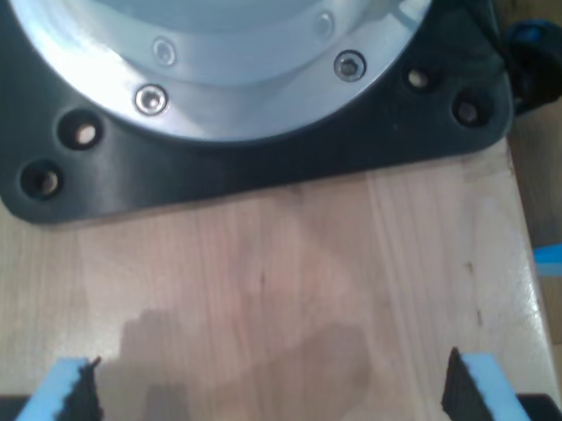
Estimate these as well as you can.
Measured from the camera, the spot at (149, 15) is 9.7cm away.
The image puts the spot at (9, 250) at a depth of 17.3cm.
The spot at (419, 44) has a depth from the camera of 15.9cm.
